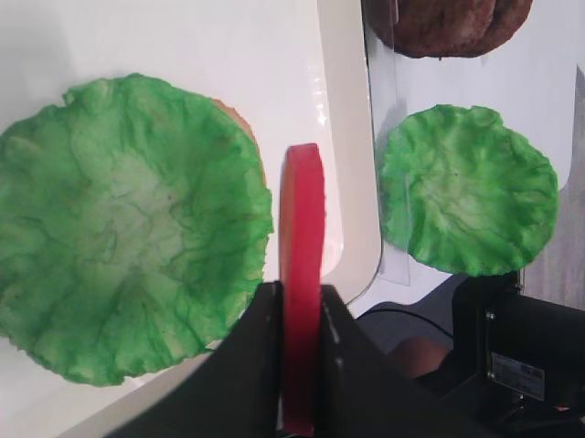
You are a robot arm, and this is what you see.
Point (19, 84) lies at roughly 16.2 cm from the camera.
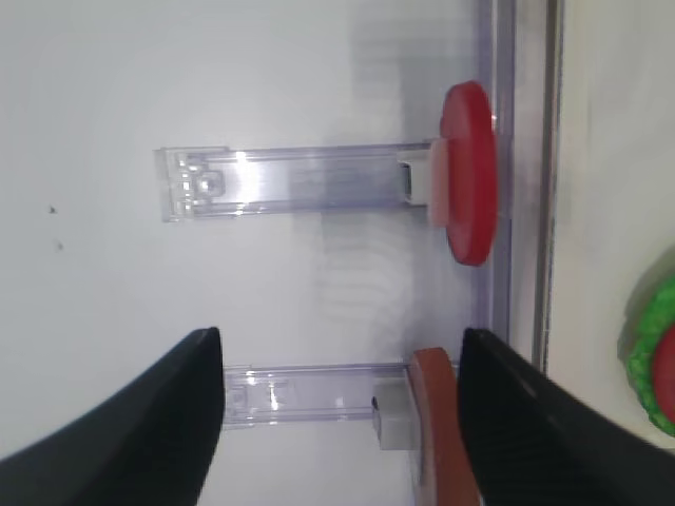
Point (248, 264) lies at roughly 29.0 cm from the camera.
